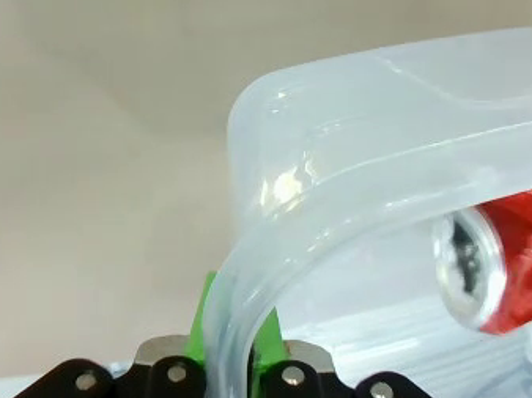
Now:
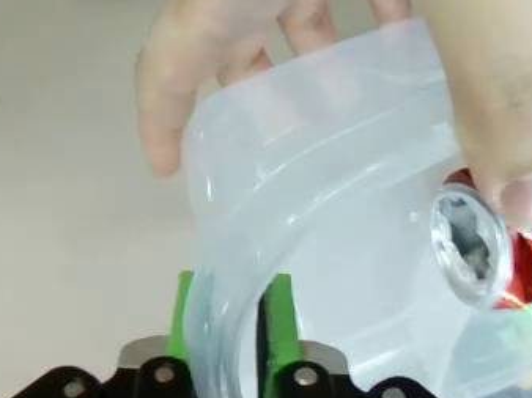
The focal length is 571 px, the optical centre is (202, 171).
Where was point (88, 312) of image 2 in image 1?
[72, 230]
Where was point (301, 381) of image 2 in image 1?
on the gripper
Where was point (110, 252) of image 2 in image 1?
[98, 139]
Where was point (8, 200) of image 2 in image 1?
out of view
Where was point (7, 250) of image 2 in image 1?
out of view
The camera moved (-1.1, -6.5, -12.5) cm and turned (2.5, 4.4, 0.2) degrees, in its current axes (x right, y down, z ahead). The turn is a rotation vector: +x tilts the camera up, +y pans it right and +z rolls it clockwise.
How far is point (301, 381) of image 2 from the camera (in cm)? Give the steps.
In image 1: it moves with the camera, so can't triangulate
Estimated depth ≈ 10.8 cm
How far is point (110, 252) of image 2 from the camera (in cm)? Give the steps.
In image 1: (98, 139)
Lens distortion: small
Corrected for the turn = (98, 139) rotated by (-2.5, -4.4, -0.2) degrees = (52, 164)
Shift in y = 164 - 252 = -88 px
Pixels from centre = 164 - 171 = -7 px
Depth = (focal length · move down - pixels from centre · move ahead) / shift = (571 · (-6.5) - (-7) · (-12.5)) / (-88) = (-3711.5 - 87.5) / (-88) = -3799 / (-88) = 43.2 cm
